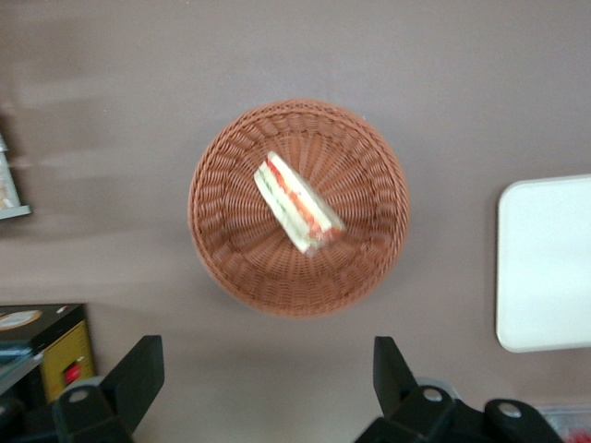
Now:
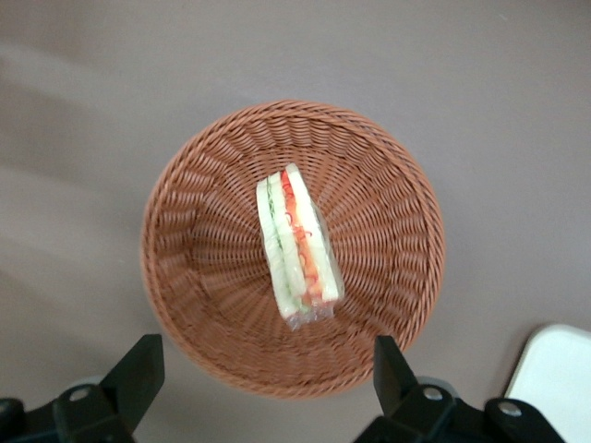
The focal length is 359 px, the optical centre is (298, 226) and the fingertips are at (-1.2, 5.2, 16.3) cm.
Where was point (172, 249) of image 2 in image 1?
[217, 244]
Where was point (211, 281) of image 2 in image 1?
[252, 256]
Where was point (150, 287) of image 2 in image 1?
[214, 274]
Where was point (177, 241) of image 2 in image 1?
[218, 237]
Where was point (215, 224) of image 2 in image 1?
[238, 215]
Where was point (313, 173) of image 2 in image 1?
[288, 151]
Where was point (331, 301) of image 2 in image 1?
[328, 230]
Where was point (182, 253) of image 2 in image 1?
[225, 244]
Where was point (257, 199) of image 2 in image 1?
[257, 186]
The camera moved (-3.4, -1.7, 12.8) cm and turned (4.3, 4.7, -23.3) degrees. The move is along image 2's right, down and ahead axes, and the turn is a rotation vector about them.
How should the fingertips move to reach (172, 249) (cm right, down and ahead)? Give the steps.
Same point in image 1: (217, 244)
Lens distortion: small
Without the rotation = (217, 244) rotated by (-4.3, -4.7, 23.3) degrees = (180, 231)
Disparity in y = 231 - 249 = -18 px
Pixels from centre = 231 - 226 = 5 px
Depth = (focal length · move down - pixels from centre · move ahead) / disparity = (359 · (-1.7) - 5 · 12.8) / (-18) = (-610.3 - 64) / (-18) = -674.3 / (-18) = 37.5 cm
Right of the camera = (x - centre x) · depth / focal length = (172 - 298) · 37.5 / 359 = -13.2 cm
Down from the camera = (y - centre y) · depth / focal length = (249 - 226) · 37.5 / 359 = 2.4 cm
Offset = (right, down, depth) - fingertips = (-13.2, 2.4, 37.5) - (-1.2, 5.2, 16.3) = (-12.0, -2.8, 21.2) cm
Between the fingers? no
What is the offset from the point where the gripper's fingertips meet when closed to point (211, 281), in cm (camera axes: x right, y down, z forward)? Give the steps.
Same point in image 1: (252, 256)
Lens distortion: small
Without the rotation = (252, 256) rotated by (-4.3, -4.7, 23.3) degrees = (208, 256)
Disparity in y = 256 - 281 = -25 px
Pixels from centre = 256 - 226 = 30 px
Depth = (focal length · move down - pixels from centre · move ahead) / disparity = (359 · (-1.7) - 30 · 12.8) / (-25) = (-610.3 - 384) / (-25) = -994.3 / (-25) = 39.8 cm
Right of the camera = (x - centre x) · depth / focal length = (211 - 298) · 39.8 / 359 = -9.6 cm
Down from the camera = (y - centre y) · depth / focal length = (281 - 226) · 39.8 / 359 = 6.1 cm
Offset = (right, down, depth) - fingertips = (-9.6, 6.1, 39.8) - (-1.2, 5.2, 16.3) = (-8.4, 0.9, 23.5) cm
Between the fingers? no
